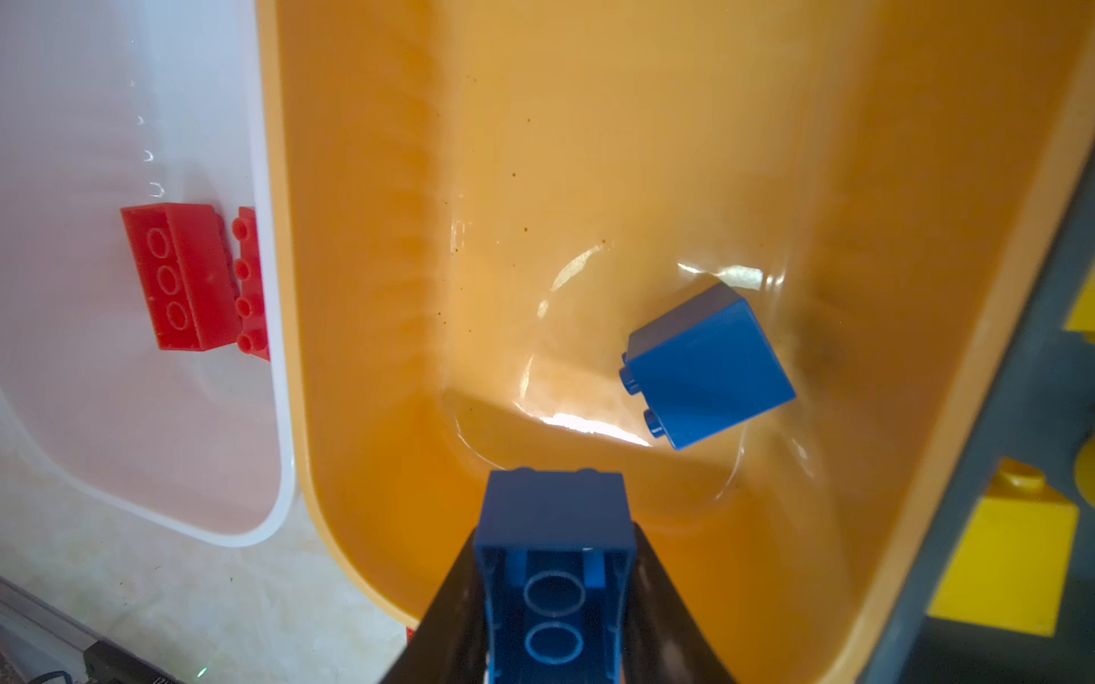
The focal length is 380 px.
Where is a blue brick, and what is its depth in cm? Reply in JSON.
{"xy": [701, 364], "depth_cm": 11.4}
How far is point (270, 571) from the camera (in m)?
0.25
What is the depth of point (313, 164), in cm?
10.7
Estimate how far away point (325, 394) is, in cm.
12.5
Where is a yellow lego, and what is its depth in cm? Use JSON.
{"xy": [1001, 585], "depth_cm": 10.6}
